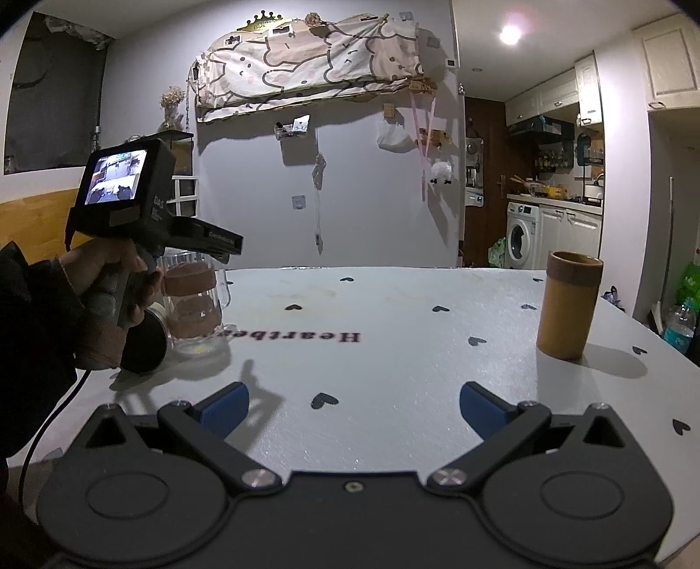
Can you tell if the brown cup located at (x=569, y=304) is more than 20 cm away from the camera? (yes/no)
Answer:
Yes
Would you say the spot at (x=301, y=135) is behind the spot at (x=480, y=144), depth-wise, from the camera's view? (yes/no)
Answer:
No
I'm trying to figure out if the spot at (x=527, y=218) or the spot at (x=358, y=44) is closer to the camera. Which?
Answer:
The spot at (x=358, y=44)
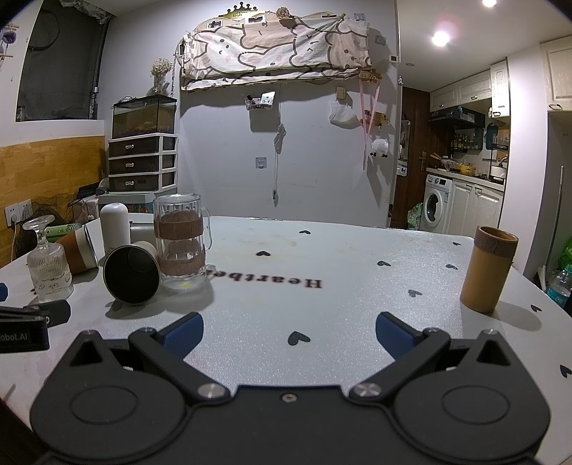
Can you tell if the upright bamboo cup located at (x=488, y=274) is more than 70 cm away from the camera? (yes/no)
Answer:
No
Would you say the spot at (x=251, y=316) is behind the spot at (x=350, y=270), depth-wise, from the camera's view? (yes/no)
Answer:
No
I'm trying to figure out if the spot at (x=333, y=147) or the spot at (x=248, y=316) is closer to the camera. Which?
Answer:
The spot at (x=248, y=316)
